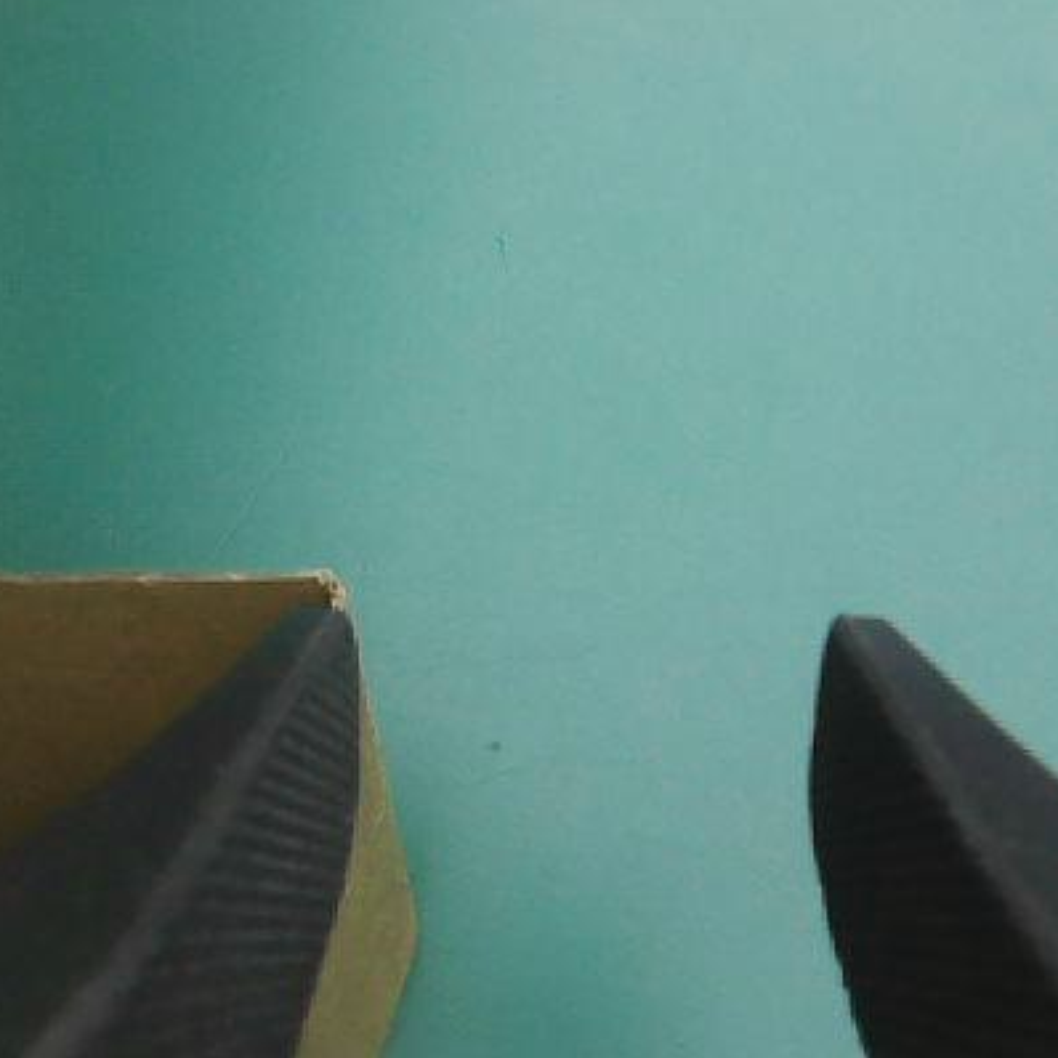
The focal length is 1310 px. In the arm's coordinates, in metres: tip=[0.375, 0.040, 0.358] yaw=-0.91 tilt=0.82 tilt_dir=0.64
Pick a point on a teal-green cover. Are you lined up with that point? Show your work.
Teal-green cover: pixel (649, 243)
Spot straight below the gripper: (538, 912)
Error right in the image: about 0.033 m
Error up in the image: about 0.221 m
Image right, in the arm's axes = (cos(yaw), sin(yaw)) = (cos(-0.91), sin(-0.91)) = (0.614, -0.790)
Image up, in the arm's axes = (-sin(yaw), cos(yaw)) = (0.790, 0.614)
Move = error right * image right + error up * image up = 0.033 * (0.614, -0.790) + 0.221 * (0.790, 0.614) = (0.195, 0.110) m
Target = tip + move = (0.375, 0.040) + (0.195, 0.110) = (0.570, 0.150) m
Length of the move = sqrt(0.195^2 + 0.110^2) = 0.224 m
Lined up (within 0.02 m)? 0.224 >= 0.02, so no
